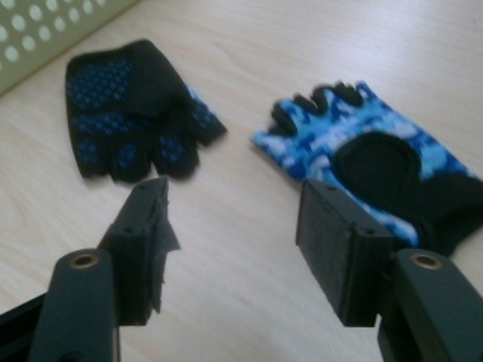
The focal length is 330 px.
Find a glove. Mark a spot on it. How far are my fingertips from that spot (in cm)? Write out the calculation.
Where the fingertips would meet: at (228, 206), depth ≈ 11.2 cm
Glove: at (340, 141), depth ≈ 17.9 cm
Forward = object depth - fingertip depth = 17.9 - 11.2 = 6.7 cm
Right of the fingertips ≈ 6.6 cm
Down from the fingertips ≈ -3.1 cm
Distance = √(forward² + right² + down²) = √(6.7² + 6.6² + (-3.1)²) = 9.9 cm
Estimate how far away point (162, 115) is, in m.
0.205
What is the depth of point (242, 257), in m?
0.159
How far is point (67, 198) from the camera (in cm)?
18.3
